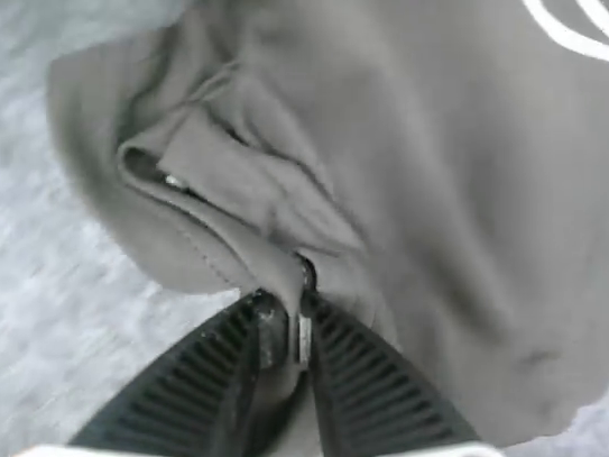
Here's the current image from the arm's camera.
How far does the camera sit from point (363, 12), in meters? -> ~0.136 m.
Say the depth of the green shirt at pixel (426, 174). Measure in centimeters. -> ~15.0 cm.
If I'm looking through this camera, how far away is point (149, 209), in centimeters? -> ~13.7 cm.
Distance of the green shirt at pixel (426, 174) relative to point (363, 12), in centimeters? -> ~4.9 cm.
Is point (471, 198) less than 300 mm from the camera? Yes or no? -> Yes.
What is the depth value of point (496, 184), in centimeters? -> ~15.3 cm.
